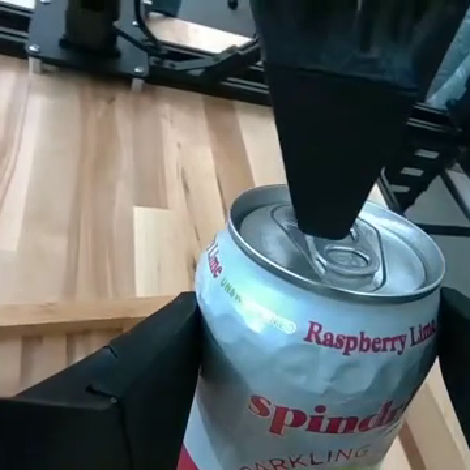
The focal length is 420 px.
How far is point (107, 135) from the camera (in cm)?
44.1
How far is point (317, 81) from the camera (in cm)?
7.8
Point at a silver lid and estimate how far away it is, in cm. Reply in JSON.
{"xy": [383, 265], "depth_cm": 10.0}
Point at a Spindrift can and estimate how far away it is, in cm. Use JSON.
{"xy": [321, 306], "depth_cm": 8.5}
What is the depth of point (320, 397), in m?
0.09
